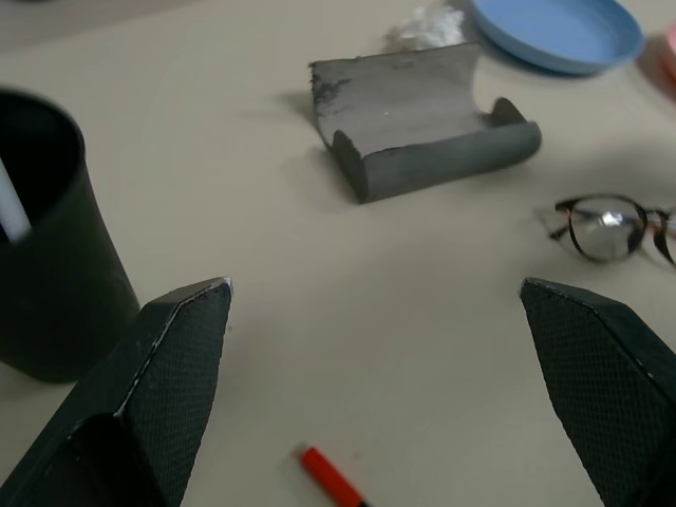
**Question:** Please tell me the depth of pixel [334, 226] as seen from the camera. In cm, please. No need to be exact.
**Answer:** 28 centimetres or so.

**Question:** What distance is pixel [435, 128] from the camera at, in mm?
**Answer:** That's 354 millimetres.

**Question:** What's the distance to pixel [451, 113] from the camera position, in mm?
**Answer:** It's about 369 millimetres away.

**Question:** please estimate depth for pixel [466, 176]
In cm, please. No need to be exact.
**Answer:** Roughly 32 centimetres.

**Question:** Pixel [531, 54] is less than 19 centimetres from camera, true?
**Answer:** No

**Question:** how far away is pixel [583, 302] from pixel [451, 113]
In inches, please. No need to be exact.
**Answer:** It comes to 13 inches.

